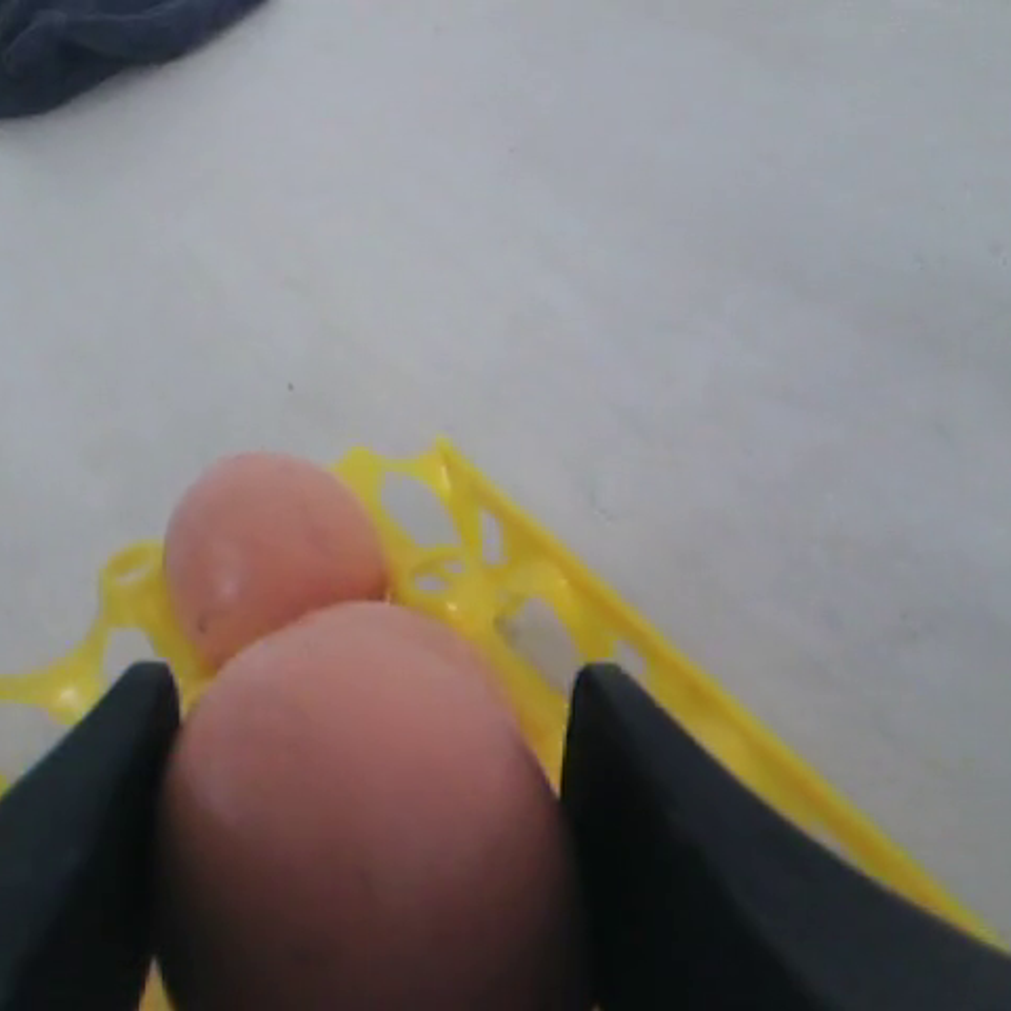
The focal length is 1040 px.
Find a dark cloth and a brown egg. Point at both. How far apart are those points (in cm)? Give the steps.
Dark cloth: at (36, 51), depth ≈ 57.8 cm
Brown egg: at (365, 854), depth ≈ 8.6 cm
Difference in the image plane ≈ 32.1 cm
Depth difference = 57.8 − 8.6 = 49.2 cm
Straight-line distance = √(difference in the image plane² + depth difference²) = √(32.1² + 49.2²) = 58.7 cm
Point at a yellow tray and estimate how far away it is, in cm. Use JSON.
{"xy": [496, 567], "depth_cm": 21.2}
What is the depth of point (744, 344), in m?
0.287
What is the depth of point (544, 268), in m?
0.343
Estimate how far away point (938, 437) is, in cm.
24.5
